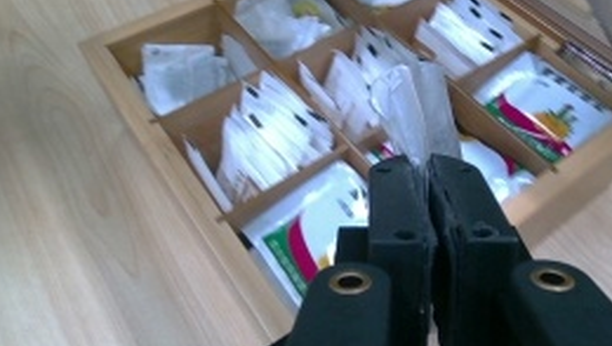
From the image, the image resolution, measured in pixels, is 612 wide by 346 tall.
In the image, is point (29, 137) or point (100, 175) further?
point (29, 137)

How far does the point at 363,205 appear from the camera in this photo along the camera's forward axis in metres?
0.233

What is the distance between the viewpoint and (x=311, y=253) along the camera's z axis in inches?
8.85

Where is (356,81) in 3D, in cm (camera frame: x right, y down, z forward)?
(2.8, -5.0, 27.7)

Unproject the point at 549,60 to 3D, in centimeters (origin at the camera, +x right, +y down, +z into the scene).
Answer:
(14.2, -6.6, 27.9)

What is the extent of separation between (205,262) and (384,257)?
23.3cm

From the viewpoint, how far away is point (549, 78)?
0.886 feet

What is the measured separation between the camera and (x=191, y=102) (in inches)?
10.53

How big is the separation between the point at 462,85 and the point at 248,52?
0.409 feet

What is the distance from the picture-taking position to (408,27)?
0.312 meters

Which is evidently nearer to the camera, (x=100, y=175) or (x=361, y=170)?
(x=361, y=170)

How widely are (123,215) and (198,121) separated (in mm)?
88

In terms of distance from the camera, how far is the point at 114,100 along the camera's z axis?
0.906ft

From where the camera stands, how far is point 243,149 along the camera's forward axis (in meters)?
0.258

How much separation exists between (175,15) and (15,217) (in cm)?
15.2

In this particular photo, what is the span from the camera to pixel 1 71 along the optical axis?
1.302ft

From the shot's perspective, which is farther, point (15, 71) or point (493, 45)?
point (15, 71)
